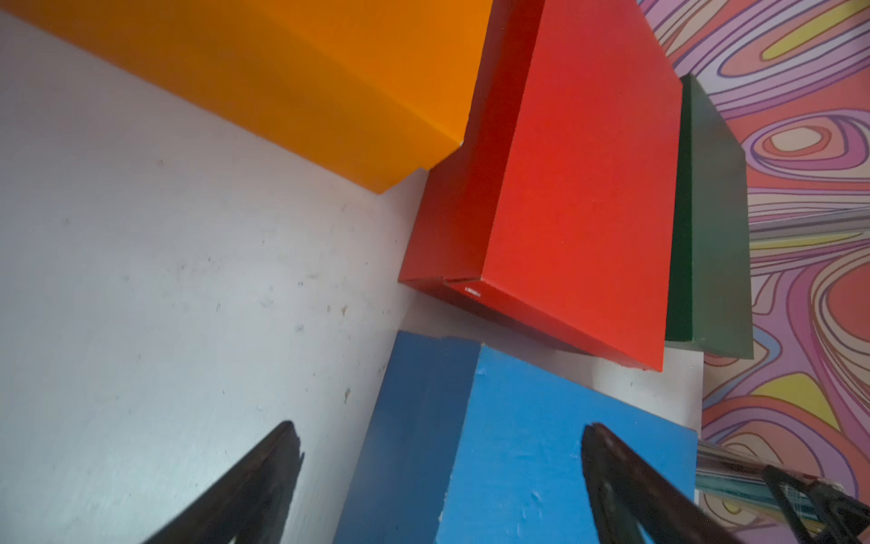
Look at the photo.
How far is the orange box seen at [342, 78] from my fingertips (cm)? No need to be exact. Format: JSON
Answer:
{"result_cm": 15}
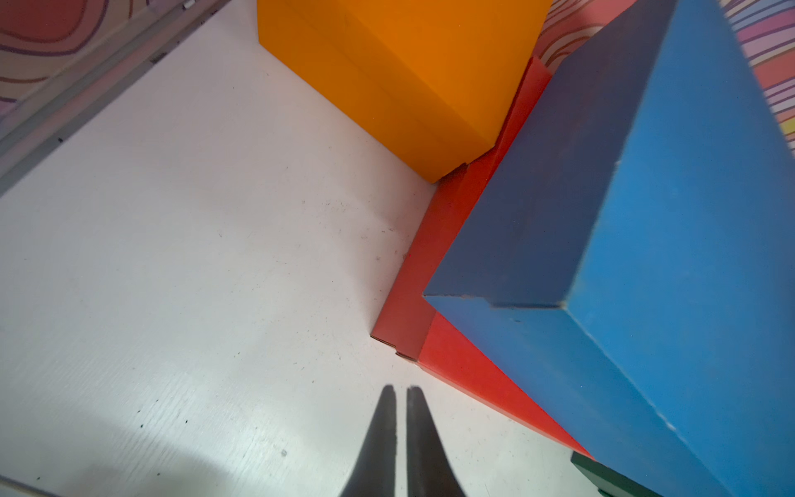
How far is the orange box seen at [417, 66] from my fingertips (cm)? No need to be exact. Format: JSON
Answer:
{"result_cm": 24}
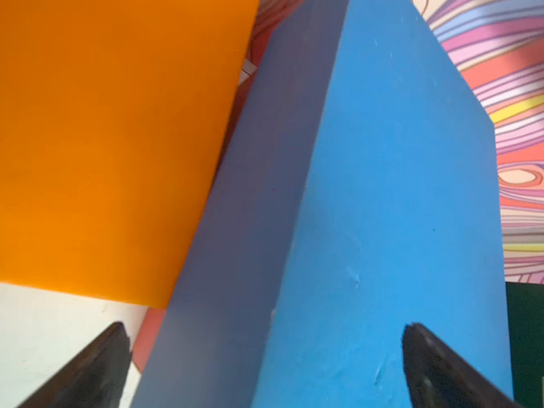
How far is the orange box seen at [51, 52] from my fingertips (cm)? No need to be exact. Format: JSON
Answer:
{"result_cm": 21}
